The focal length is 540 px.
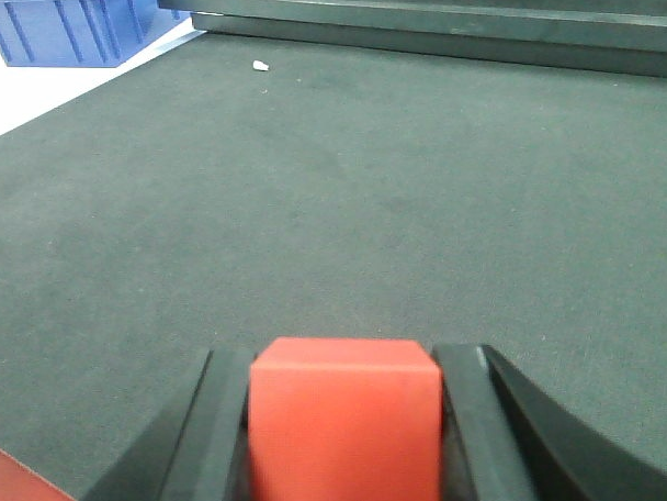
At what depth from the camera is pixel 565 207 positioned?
0.605 metres

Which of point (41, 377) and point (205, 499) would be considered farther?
point (41, 377)

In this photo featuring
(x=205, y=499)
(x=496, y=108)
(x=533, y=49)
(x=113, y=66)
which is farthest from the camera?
(x=113, y=66)

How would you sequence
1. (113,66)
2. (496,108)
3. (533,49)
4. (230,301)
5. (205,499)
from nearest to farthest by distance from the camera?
(205,499) → (230,301) → (496,108) → (533,49) → (113,66)

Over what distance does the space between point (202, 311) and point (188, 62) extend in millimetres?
719

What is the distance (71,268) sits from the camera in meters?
0.599

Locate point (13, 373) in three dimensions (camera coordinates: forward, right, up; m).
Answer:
(0.486, -0.281, -0.107)

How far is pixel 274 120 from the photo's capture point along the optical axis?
2.767 feet

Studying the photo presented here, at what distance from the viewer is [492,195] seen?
63.8 cm

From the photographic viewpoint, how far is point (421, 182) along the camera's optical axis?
670mm

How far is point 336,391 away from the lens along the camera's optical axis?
0.314 ft

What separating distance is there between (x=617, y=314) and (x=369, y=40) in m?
0.730

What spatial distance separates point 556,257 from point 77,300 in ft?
1.587

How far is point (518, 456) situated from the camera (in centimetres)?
8.3

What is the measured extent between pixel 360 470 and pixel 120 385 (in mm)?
422

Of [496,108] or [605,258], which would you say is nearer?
[605,258]

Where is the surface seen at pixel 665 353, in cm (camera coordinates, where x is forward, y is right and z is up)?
(44.4, 26.9, -8.3)

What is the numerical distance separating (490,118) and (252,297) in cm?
45.7

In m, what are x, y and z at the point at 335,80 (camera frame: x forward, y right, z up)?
(0.932, 0.003, 0.293)

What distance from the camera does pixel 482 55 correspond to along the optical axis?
935mm

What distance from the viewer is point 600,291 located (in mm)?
503

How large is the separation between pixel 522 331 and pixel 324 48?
76.8 centimetres

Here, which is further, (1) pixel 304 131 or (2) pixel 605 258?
(1) pixel 304 131
